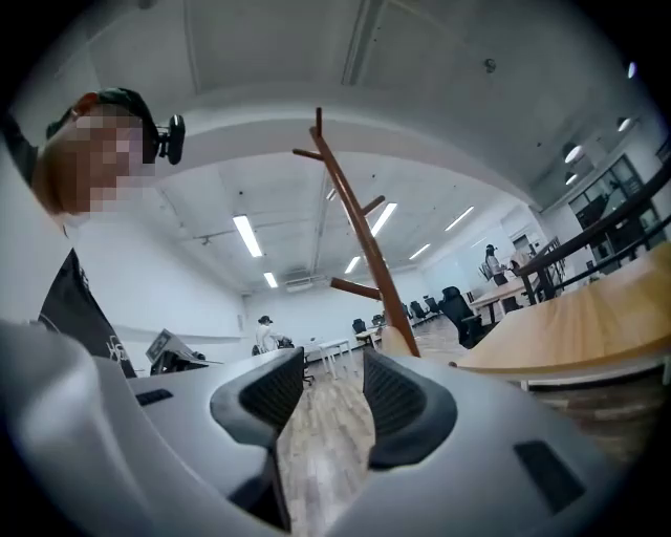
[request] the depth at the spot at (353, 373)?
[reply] 3.00 meters
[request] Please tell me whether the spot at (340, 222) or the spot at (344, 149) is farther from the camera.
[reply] the spot at (340, 222)
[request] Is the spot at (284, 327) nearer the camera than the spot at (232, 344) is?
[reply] no
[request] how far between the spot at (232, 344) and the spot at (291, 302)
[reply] 2.32 meters
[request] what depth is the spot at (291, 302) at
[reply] 5.31 meters
